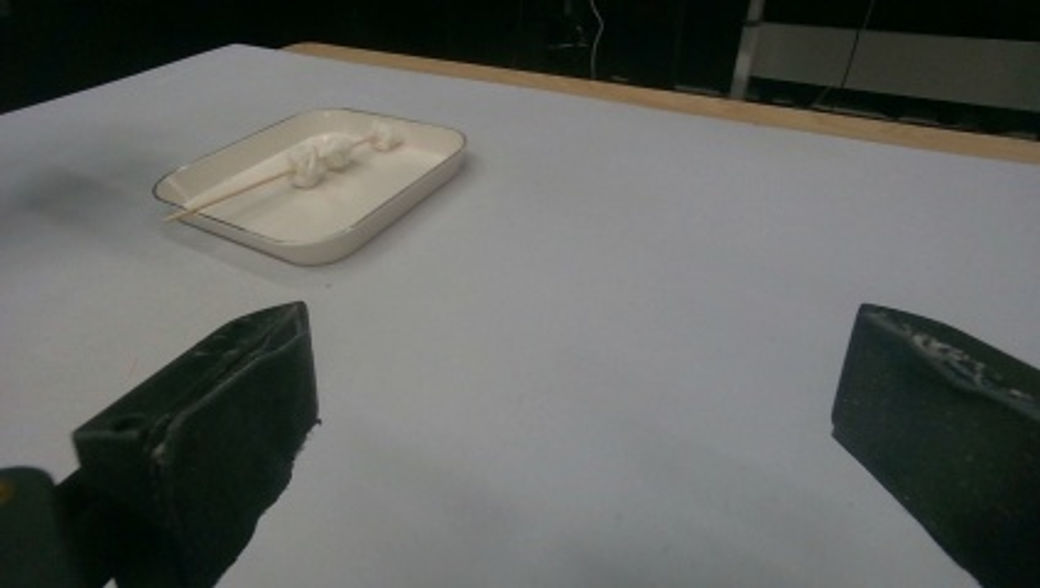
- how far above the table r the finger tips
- 8.3 centimeters
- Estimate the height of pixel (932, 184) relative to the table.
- 0.0 centimeters
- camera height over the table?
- 16.0 centimeters
